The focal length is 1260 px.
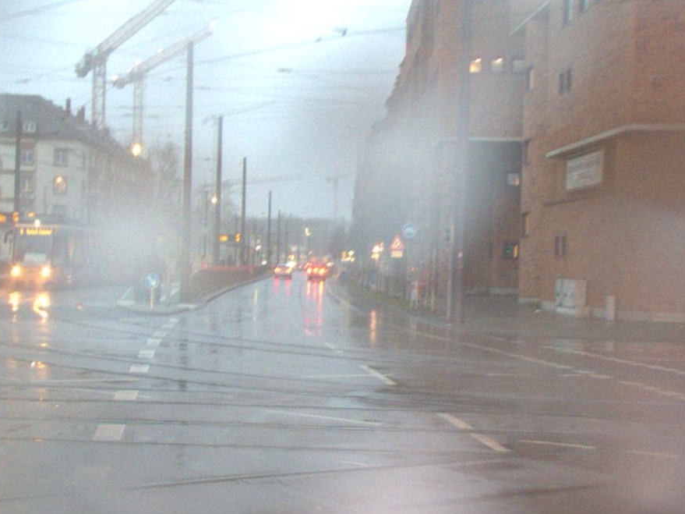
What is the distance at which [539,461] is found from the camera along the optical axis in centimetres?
1038

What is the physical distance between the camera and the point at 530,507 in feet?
28.5

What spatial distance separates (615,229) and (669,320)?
12.4 ft

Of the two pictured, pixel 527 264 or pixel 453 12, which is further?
pixel 453 12

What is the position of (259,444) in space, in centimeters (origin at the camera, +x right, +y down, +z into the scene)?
(-74, 160, 1131)

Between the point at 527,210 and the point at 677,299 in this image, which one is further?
the point at 527,210

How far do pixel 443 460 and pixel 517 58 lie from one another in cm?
6117

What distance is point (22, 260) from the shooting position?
5858cm

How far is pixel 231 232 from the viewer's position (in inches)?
1458

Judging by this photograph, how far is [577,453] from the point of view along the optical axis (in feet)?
36.3

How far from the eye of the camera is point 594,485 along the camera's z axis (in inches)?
369

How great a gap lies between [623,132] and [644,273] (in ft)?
16.9

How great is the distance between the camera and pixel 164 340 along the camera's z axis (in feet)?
121

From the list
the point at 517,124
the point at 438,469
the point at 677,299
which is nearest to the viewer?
the point at 438,469

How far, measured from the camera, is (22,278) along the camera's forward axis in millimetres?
58260

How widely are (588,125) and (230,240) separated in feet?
60.5

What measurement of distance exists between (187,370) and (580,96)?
21869 millimetres

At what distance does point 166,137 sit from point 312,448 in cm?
2671

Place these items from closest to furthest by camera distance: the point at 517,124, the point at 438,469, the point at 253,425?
the point at 438,469, the point at 253,425, the point at 517,124

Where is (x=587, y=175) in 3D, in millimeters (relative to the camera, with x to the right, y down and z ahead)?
(9740, -3053, 49945)

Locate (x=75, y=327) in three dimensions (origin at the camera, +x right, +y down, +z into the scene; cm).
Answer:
(-770, 194, 3628)

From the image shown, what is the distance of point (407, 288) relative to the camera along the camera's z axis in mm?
60075

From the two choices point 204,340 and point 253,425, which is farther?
point 204,340
